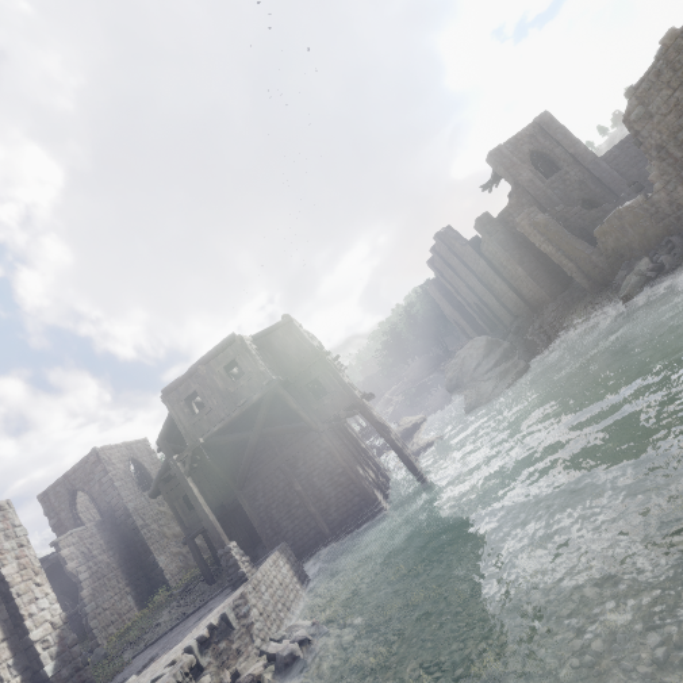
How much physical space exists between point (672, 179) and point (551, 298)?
1535cm

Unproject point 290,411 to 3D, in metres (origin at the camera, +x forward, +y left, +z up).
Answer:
(20.99, 2.58, -3.40)

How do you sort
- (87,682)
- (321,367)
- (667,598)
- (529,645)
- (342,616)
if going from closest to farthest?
(667,598) < (529,645) < (342,616) < (87,682) < (321,367)

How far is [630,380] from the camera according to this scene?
14214 millimetres

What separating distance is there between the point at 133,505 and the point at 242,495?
45.1 feet

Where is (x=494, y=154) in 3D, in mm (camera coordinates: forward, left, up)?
(37669, -12880, 15972)

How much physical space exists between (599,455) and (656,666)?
6.56 m

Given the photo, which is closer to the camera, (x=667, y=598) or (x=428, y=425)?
(x=667, y=598)

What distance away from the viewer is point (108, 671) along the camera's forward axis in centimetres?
1496

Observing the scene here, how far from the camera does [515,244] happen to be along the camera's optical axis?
36302 mm

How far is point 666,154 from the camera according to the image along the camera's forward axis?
2018cm

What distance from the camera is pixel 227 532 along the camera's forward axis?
2518cm

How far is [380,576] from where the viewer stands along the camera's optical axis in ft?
40.5

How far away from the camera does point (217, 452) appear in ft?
69.0

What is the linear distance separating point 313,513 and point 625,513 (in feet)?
47.2

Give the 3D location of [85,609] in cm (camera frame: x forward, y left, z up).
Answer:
(2311, 1406, -1466)

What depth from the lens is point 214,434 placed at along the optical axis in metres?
19.1

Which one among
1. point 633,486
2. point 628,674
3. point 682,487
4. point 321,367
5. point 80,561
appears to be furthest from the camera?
point 80,561

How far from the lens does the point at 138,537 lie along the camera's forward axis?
1119 inches

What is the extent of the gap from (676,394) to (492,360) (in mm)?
24935

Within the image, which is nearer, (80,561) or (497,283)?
(80,561)

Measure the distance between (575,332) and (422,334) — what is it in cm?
5086

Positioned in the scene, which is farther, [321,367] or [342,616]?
[321,367]
